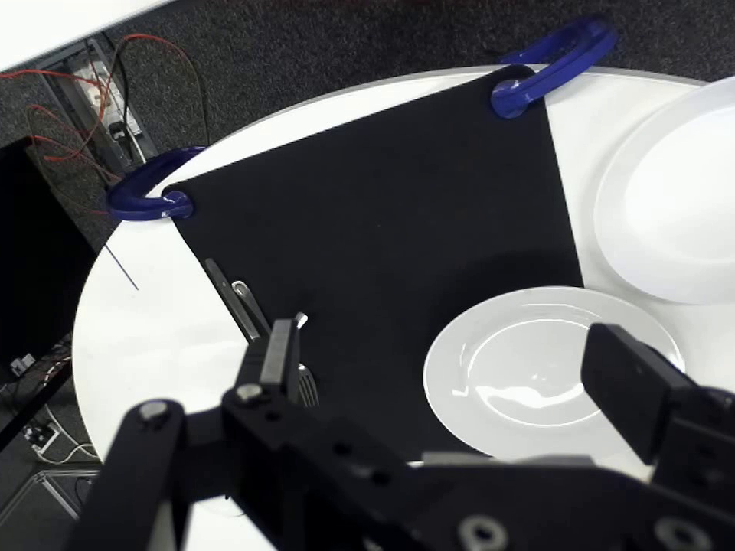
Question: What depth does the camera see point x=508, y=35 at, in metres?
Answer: 1.089

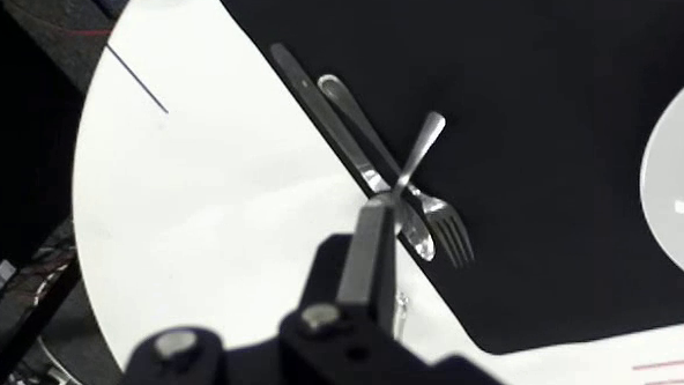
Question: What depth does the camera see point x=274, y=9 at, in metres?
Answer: 0.529

